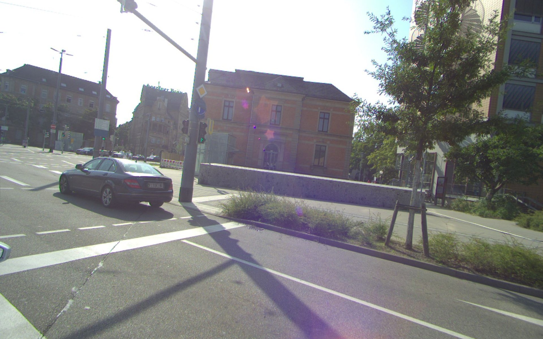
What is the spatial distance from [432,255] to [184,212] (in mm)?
7158

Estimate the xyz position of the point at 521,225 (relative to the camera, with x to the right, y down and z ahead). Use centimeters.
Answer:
(1419, 267, 1594)

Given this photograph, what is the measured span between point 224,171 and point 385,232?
41.3 feet

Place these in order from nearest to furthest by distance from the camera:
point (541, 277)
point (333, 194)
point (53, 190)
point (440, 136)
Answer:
point (541, 277) → point (440, 136) → point (53, 190) → point (333, 194)

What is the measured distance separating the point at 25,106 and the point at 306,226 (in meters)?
79.0

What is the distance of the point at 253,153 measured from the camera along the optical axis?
34.8m

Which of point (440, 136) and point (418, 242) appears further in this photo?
point (418, 242)

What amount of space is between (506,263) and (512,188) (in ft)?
82.0

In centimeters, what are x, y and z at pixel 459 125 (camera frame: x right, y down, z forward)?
(398, -106, 594)

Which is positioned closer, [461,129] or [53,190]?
[461,129]

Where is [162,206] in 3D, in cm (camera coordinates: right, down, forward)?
(-356, 92, 903)

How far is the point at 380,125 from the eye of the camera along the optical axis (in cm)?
769

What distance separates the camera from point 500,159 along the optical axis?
65.2 ft

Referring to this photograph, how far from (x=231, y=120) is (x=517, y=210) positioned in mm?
29232

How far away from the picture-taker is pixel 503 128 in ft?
19.6

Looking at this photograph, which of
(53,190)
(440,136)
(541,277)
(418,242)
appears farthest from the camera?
(53,190)

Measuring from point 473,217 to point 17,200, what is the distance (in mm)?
23185

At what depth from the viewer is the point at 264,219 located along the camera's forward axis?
8959 millimetres

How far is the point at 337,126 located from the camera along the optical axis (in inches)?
1393

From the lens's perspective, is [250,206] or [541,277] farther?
[250,206]

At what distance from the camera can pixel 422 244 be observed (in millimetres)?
7056

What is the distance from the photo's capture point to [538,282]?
5.44m

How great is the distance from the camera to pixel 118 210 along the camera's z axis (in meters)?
7.82
